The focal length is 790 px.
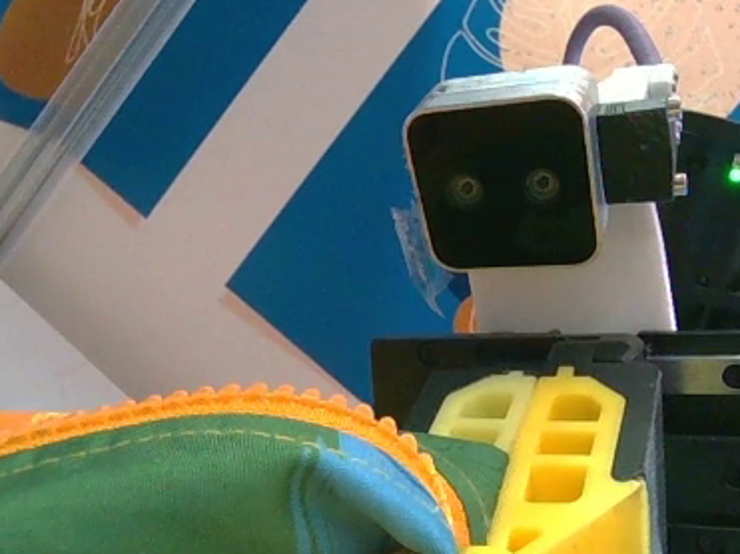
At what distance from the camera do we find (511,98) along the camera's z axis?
0.556 feet

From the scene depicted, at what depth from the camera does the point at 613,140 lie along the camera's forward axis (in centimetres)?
17.5

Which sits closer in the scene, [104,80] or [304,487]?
[304,487]

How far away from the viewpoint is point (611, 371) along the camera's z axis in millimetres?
164

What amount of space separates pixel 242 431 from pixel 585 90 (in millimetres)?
121

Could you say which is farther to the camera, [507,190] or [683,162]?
[683,162]

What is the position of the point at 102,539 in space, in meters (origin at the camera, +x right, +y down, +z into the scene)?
(-0.027, 0.026, 0.080)

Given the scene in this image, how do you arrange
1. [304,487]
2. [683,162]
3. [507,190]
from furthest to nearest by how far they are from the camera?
[683,162]
[507,190]
[304,487]

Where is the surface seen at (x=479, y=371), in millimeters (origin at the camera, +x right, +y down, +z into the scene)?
(27, 23, 190)

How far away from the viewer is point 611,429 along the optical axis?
146 mm

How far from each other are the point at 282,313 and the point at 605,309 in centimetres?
59.8

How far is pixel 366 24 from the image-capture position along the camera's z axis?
784 millimetres

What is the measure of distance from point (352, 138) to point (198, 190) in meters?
0.166

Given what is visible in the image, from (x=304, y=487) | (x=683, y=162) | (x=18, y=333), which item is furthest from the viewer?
(x=18, y=333)

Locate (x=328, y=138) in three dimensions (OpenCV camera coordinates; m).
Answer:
(-0.040, -0.136, 0.785)

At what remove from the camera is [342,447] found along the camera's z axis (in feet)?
0.270

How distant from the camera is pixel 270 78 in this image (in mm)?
805

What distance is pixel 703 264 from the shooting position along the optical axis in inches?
9.60

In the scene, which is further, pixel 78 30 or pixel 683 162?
pixel 78 30

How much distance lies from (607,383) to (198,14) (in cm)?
76.4

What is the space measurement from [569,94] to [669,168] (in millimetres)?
31

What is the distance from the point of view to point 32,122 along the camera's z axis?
2.718ft

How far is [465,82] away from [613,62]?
574 millimetres
